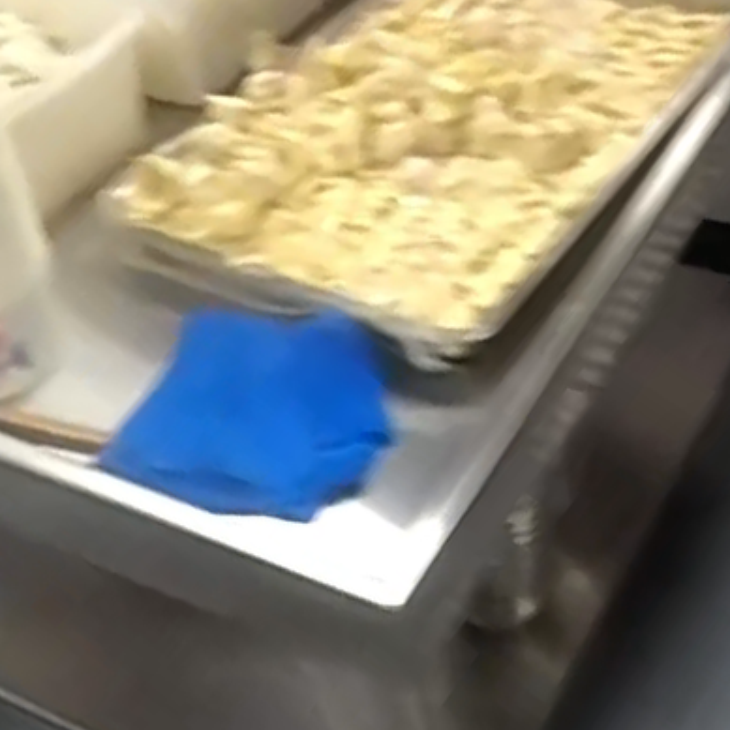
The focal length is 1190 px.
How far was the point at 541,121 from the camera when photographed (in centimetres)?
104.9

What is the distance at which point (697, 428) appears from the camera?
1774 mm

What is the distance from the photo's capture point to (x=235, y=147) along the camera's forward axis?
108.3 cm

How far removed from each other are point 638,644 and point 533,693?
0.857 ft

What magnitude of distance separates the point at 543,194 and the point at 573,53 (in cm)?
23.5

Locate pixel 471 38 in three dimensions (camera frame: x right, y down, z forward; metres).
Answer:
(0.107, -0.320, 1.190)

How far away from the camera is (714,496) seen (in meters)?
1.73

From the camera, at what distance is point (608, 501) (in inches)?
64.22

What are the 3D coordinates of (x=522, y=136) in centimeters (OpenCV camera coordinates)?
(13.9, -19.9, 104.7)

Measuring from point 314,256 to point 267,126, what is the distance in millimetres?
228

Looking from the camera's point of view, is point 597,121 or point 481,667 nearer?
point 597,121

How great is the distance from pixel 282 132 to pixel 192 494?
414 millimetres

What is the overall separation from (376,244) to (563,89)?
0.27m

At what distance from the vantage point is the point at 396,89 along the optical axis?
3.463 ft

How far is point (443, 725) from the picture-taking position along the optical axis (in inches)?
52.85

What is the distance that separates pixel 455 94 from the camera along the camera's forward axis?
1055mm

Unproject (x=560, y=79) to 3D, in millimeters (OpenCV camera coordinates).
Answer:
(181, -263, 1109)

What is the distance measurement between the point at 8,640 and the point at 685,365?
1.11 m

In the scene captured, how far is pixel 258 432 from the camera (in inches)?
33.38
